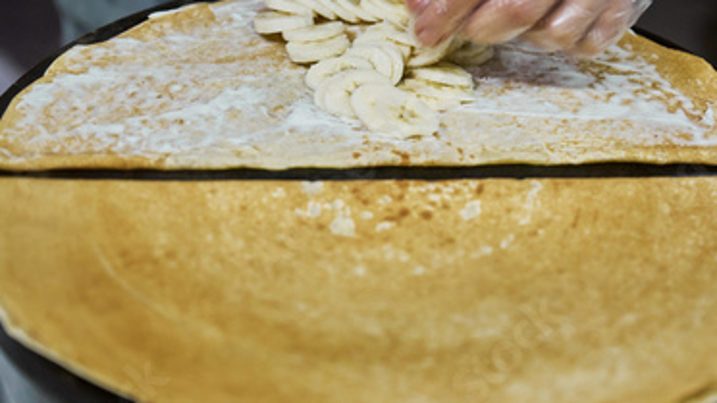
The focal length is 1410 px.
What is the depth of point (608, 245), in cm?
59.8
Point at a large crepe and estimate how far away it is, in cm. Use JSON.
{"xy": [398, 301], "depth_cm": 56.7}
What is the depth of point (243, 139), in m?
0.639
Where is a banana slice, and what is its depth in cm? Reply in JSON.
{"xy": [394, 110], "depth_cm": 66.0}
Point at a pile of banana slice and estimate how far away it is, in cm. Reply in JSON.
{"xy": [371, 56], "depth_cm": 68.3}
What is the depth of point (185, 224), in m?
0.594
